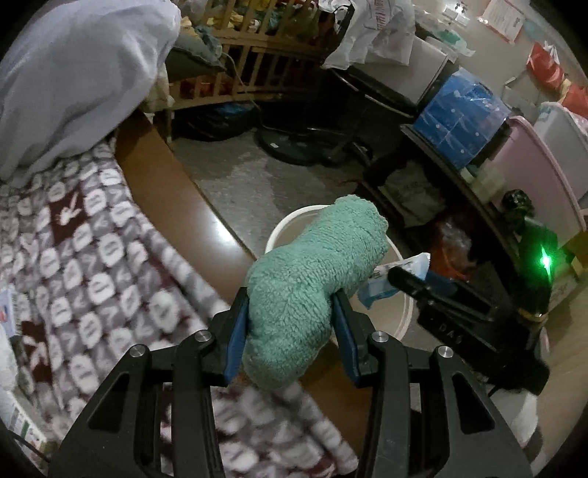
3D distance between the point at (122, 271) and the point at (99, 279) (centimeters) = 2.4
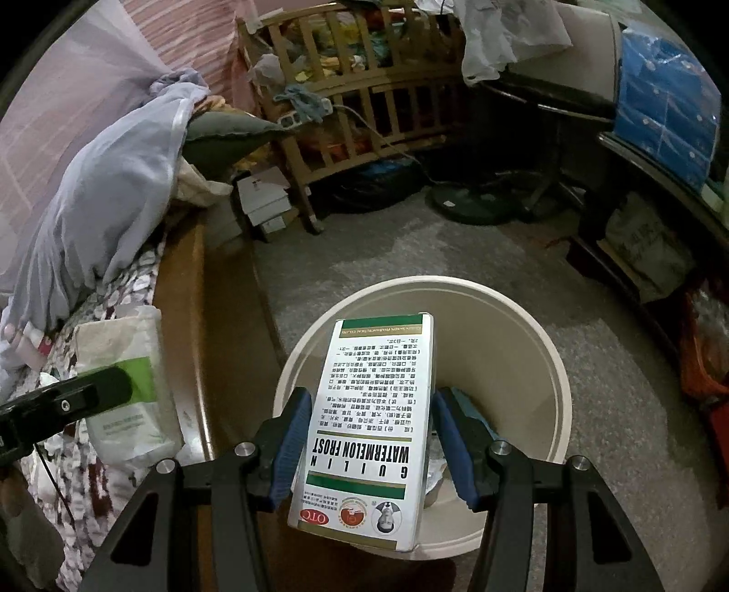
3D distance between the point at (218, 417) and the point at (293, 179) (centimeters) = 91.1
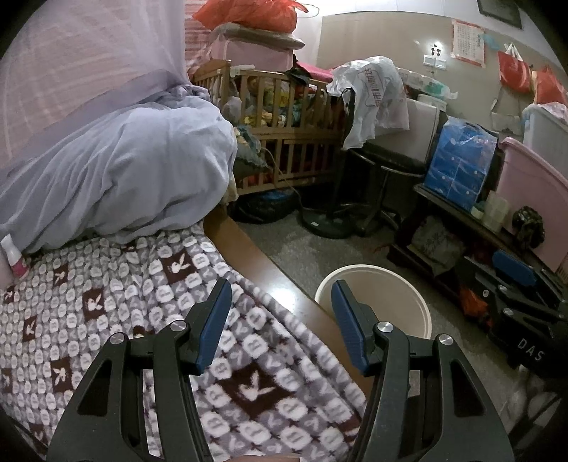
3D distance between the point at (367, 349) and the point at (437, 223) (centimeters) = 106.2
